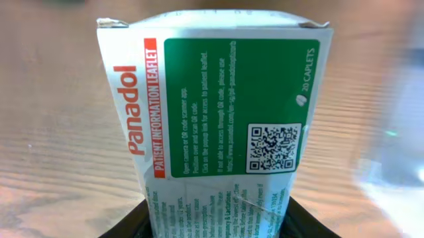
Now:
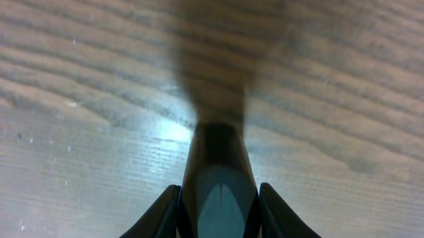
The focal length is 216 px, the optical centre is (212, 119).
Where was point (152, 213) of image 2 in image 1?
on the gripper
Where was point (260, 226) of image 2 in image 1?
on the gripper
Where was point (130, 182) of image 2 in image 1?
out of view
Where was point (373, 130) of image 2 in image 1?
out of view
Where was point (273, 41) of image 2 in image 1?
out of view
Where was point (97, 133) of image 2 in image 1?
out of view
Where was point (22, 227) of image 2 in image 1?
out of view
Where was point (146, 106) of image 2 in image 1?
out of view
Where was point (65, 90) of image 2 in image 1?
out of view
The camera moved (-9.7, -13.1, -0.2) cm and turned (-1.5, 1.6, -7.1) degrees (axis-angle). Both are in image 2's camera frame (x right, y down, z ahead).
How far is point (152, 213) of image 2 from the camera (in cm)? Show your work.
Same point in image 1: it moves with the camera, so can't triangulate
Depth ≈ 6.8 cm
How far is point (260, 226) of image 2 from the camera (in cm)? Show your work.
Same point in image 1: it moves with the camera, so can't triangulate
Depth ≈ 8.3 cm
